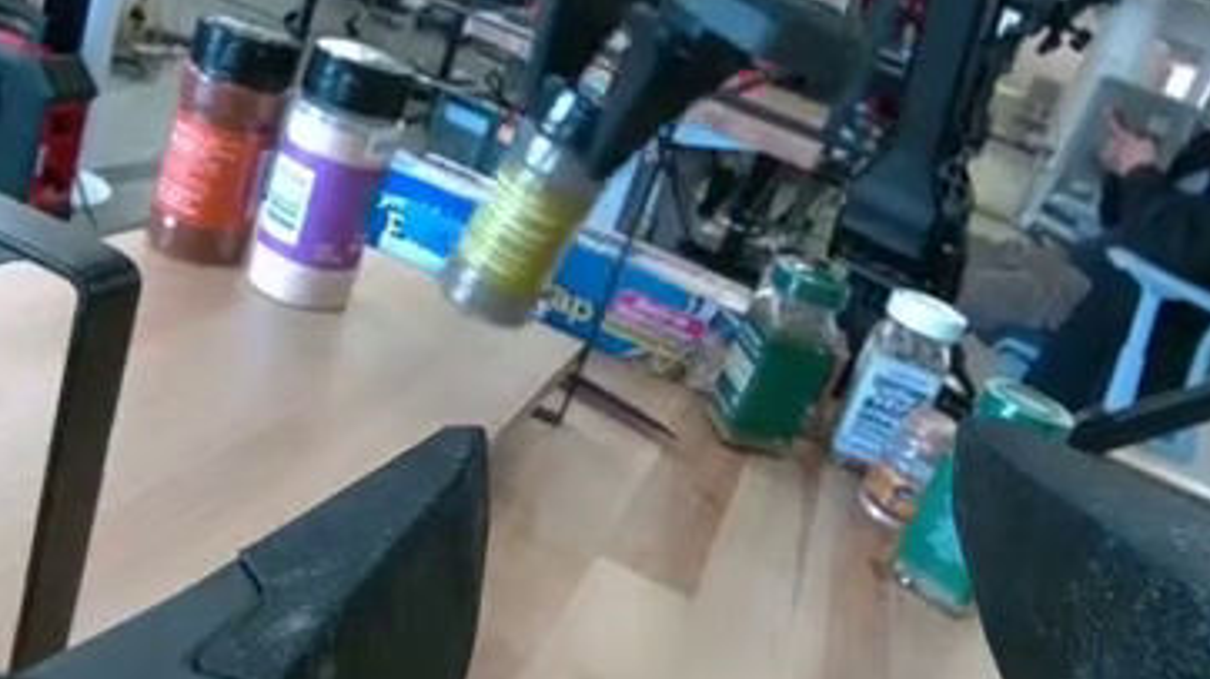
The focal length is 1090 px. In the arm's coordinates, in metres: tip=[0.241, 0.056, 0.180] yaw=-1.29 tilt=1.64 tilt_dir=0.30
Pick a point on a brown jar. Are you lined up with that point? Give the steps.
Brown jar: pixel (245, 55)
Spot straight below the gripper: below the image
Error right in the image ≈ -0.160 m
Error up in the image ≈ 0.356 m
Image right, in the arm's axes = (cos(yaw), sin(yaw)) = (cos(-1.29), sin(-1.29)) = (0.277, -0.961)
Image up, in the arm's axes = (-sin(yaw), cos(yaw)) = (0.961, 0.277)
Move = error right × image right + error up × image up = -0.160 × (0.277, -0.961) + 0.356 × (0.961, 0.277) = (0.298, 0.252) m
New position = tip + move = (0.241, 0.056) + (0.298, 0.252) = (0.539, 0.308) m
Length of the move = √(0.298² + 0.252²) = 0.390 m
Lined up (within 0.02 m)? 0.390 ≥ 0.02, so no
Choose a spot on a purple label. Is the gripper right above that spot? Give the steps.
Purple label: pixel (319, 188)
Spot straight below the gripper: below the image
Error right in the image ≈ -0.113 m
Error up in the image ≈ 0.347 m
Image right, in the arm's axes = (cos(yaw), sin(yaw)) = (cos(-1.29), sin(-1.29)) = (0.277, -0.961)
Image up, in the arm's axes = (-sin(yaw), cos(yaw)) = (0.961, 0.277)
Move = error right × image right + error up × image up = -0.113 × (0.277, -0.961) + 0.347 × (0.961, 0.277) = (0.302, 0.205) m
New position = tip + move = (0.241, 0.056) + (0.302, 0.205) = (0.543, 0.261) m
Length of the move = √(0.302² + 0.205²) = 0.365 m
Lined up (within 0.02 m)? 0.365 ≥ 0.02, so no
